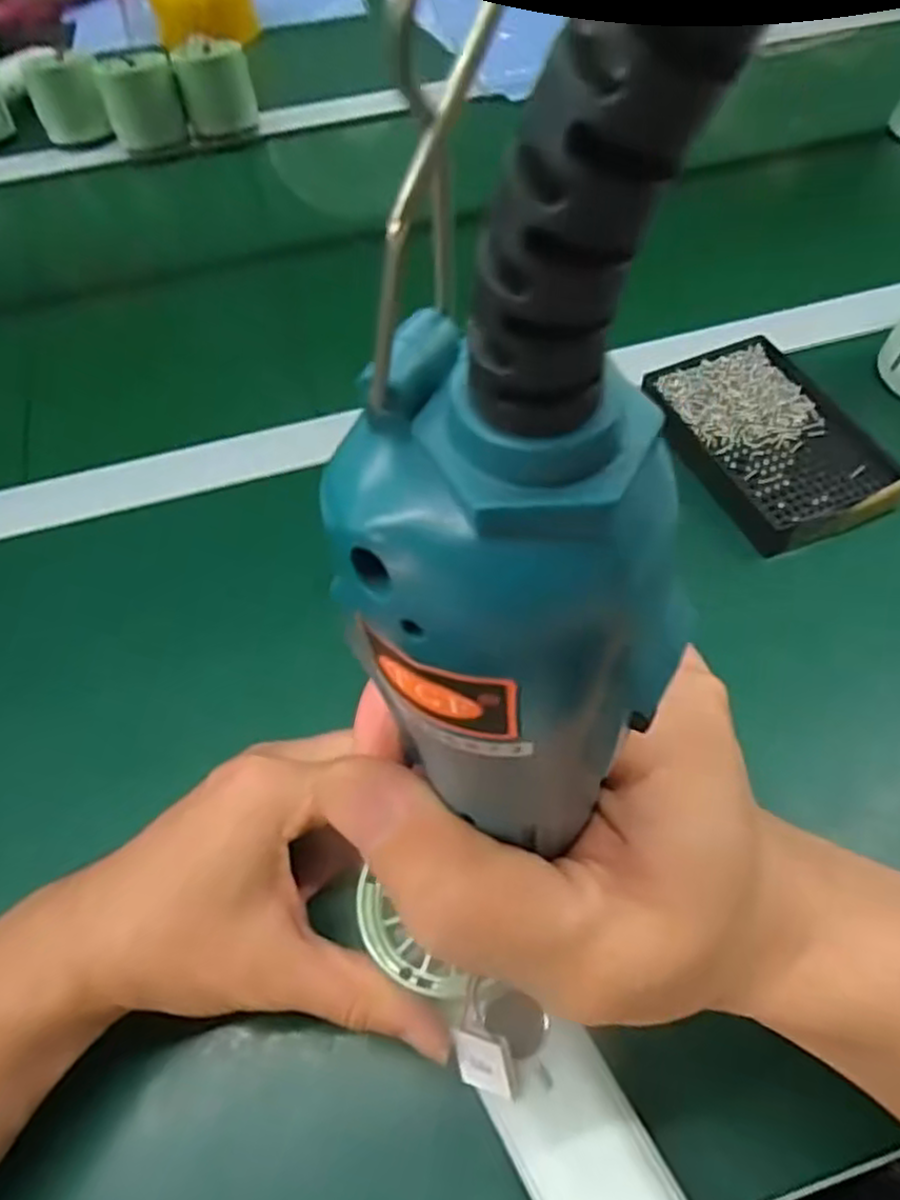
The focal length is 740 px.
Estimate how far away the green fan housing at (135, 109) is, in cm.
67.8
